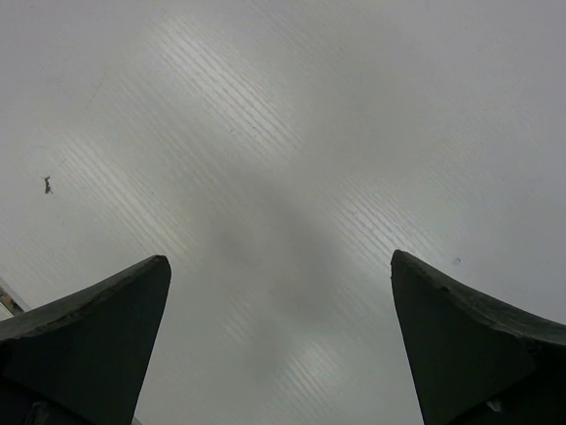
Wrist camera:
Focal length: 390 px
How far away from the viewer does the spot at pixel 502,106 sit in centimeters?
25.7
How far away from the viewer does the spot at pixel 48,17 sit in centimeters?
27.3
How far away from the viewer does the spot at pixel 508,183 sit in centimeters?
25.7
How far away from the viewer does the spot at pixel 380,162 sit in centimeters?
26.1
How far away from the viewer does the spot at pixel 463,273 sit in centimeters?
25.8
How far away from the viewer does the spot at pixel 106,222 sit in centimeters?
27.1
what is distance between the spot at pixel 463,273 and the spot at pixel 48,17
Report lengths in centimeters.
34.1
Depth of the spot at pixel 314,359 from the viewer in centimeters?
26.4
